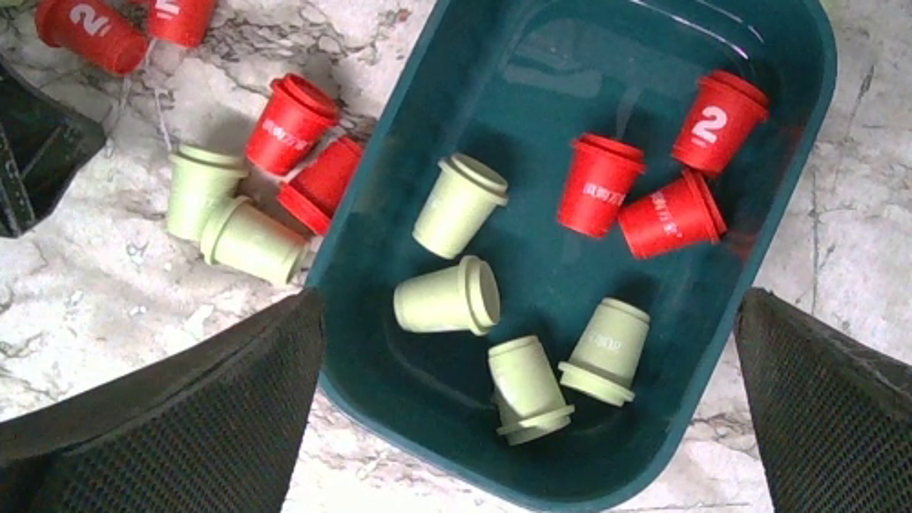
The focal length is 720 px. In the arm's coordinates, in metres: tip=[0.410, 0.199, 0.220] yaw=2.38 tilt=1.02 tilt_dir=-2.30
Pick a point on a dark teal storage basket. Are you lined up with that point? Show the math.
Dark teal storage basket: pixel (756, 22)
Where the gripper would land if lowered straight down: (550, 322)
Gap right in the picture ≈ 0.096 m
Gap up in the picture ≈ 0.137 m
Picture right, in the arm's axes = (cos(yaw), sin(yaw)) = (cos(2.38), sin(2.38)) = (-0.724, 0.690)
Picture up, in the arm's axes = (-sin(yaw), cos(yaw)) = (-0.690, -0.724)
Move = gap right · picture right + gap up · picture up = 0.096 · (-0.724, 0.690) + 0.137 · (-0.690, -0.724) = (-0.164, -0.033) m
Target = tip + move = (0.410, 0.199) + (-0.164, -0.033) = (0.246, 0.166) m
Length of the move = √((-0.164)² + (-0.033)²) = 0.167 m
Lined up (within 0.02 m)? 0.167 ≥ 0.02, so no
